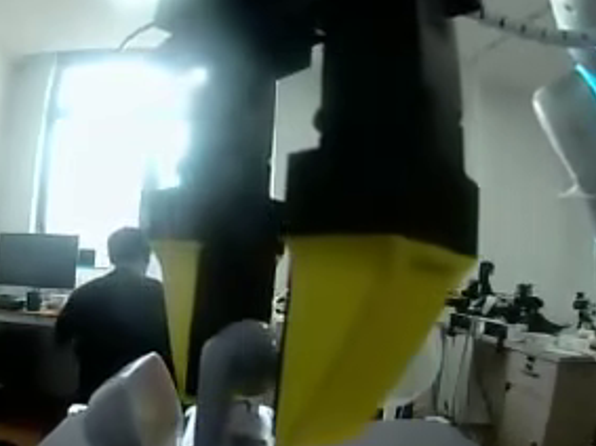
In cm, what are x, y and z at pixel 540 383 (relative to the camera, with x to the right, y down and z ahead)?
(106.8, 62.7, 161.2)

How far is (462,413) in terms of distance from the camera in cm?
221.0

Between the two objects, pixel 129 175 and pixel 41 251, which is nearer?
pixel 41 251

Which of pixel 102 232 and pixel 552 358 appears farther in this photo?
pixel 102 232

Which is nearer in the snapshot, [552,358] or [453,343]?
[552,358]

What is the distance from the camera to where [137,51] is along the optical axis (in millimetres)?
2705

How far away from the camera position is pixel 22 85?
2.693 meters

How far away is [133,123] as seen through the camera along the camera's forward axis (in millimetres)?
2805

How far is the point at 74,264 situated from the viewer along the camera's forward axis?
93.05 inches

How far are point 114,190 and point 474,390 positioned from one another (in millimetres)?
2516

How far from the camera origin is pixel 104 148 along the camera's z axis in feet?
9.084

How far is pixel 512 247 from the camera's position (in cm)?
278.3

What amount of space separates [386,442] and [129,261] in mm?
1227

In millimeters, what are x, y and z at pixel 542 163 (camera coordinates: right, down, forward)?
(1725, -481, 2778)

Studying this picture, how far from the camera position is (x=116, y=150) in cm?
277.9

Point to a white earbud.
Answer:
(241, 354)

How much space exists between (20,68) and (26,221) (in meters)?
1.204

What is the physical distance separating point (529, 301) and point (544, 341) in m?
0.243
